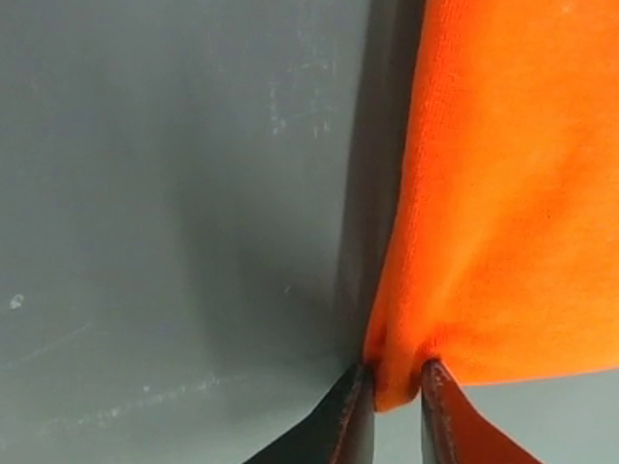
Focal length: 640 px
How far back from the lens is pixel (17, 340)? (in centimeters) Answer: 11.3 centimeters, roughly.
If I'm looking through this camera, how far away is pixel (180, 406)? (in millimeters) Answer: Approximately 133 millimeters.
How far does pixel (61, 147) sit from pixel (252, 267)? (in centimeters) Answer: Around 3.9 centimeters.
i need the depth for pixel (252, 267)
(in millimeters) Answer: Estimated at 124 millimeters.
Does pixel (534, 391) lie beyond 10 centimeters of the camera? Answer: Yes
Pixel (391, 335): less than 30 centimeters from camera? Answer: Yes
